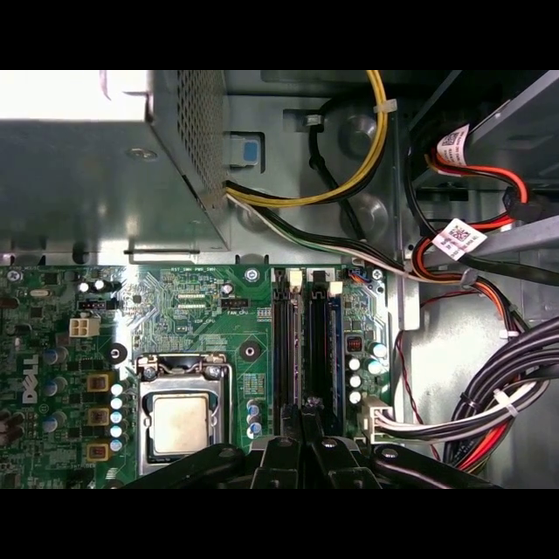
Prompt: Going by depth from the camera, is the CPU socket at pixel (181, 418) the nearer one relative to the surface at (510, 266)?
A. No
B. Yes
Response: A

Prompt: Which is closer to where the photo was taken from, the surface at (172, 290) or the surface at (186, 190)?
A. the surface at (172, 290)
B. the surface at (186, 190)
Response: B

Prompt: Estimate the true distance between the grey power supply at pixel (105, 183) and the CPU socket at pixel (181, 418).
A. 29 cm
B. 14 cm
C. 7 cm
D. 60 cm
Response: B

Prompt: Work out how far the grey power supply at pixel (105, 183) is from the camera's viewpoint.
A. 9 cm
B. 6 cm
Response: A

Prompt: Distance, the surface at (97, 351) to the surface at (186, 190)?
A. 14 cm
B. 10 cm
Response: A

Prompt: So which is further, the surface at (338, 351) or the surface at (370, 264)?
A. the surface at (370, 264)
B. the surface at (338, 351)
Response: A

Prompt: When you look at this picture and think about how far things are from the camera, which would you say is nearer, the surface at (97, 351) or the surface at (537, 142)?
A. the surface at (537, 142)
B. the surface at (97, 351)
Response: A

